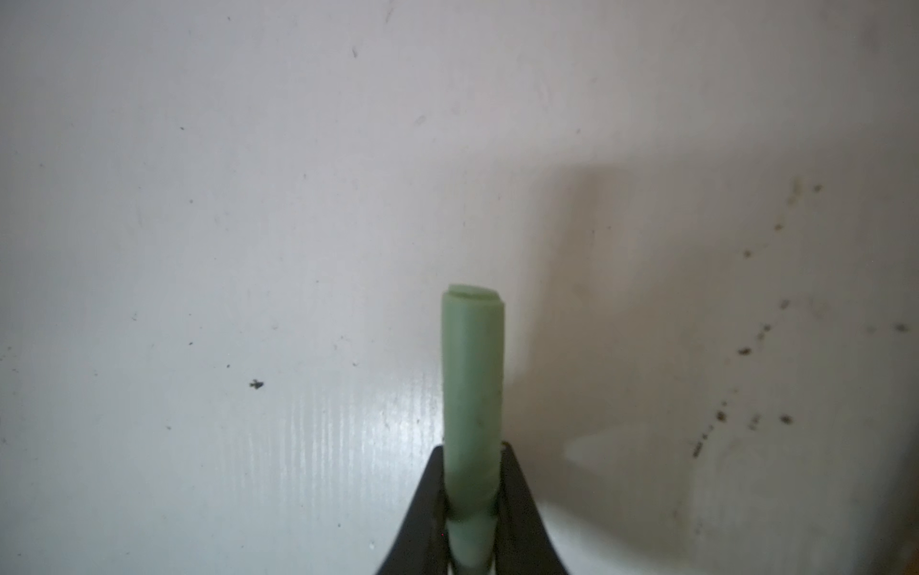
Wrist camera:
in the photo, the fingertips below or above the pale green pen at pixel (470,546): above
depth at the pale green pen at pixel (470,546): 7.4 centimeters
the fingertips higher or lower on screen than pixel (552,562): higher
